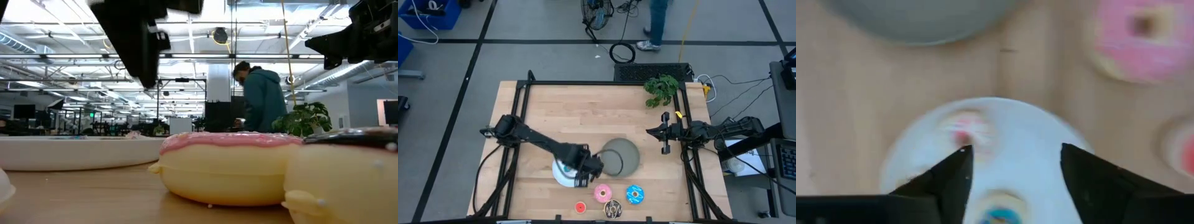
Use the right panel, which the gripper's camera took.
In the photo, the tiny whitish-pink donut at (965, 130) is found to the left of the gripper.
